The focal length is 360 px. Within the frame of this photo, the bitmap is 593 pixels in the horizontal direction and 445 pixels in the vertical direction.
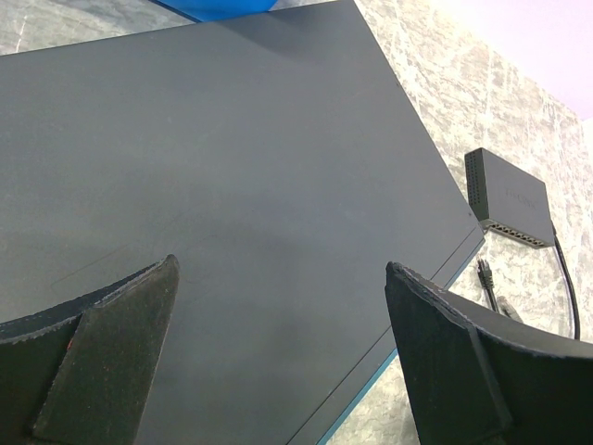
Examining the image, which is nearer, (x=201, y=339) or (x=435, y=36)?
(x=201, y=339)

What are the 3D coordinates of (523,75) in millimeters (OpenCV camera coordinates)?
(425, -277, 666)

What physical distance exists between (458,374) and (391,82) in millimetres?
337

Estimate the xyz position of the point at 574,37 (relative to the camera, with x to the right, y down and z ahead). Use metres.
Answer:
(0.467, -0.313, 0.600)

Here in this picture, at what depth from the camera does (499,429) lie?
6.9 centimetres

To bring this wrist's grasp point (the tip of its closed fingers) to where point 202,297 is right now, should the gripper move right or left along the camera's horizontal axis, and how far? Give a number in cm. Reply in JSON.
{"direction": "left", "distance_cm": 4.9}

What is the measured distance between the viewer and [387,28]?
0.47 metres

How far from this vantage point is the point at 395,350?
281 millimetres

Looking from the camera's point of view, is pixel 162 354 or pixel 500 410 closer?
pixel 500 410

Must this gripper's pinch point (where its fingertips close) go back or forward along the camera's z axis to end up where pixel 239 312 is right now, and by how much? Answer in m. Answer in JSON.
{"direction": "forward", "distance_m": 0.074}

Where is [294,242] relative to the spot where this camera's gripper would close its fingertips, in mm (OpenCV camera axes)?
(5, -5, 108)

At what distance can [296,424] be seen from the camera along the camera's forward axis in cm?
22.4

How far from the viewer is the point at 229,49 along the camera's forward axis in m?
0.27

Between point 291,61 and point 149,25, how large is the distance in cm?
11.7

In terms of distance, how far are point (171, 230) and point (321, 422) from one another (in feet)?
0.51

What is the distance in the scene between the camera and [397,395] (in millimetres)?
326

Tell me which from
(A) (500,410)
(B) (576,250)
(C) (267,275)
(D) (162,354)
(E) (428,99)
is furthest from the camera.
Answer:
(B) (576,250)

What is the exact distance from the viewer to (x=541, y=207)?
51.3cm

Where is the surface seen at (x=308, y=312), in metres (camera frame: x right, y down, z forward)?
(0.009, 0.060, 0.249)

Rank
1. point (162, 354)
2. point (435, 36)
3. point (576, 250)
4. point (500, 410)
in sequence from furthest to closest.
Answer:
1. point (576, 250)
2. point (435, 36)
3. point (162, 354)
4. point (500, 410)

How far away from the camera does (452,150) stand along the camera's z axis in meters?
0.47

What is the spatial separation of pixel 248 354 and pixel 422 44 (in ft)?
1.58

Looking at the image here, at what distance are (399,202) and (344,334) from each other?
0.13 metres

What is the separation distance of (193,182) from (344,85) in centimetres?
17.6

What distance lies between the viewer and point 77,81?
20.6 cm

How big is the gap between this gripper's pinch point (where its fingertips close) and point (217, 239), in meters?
0.09

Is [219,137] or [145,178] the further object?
[219,137]
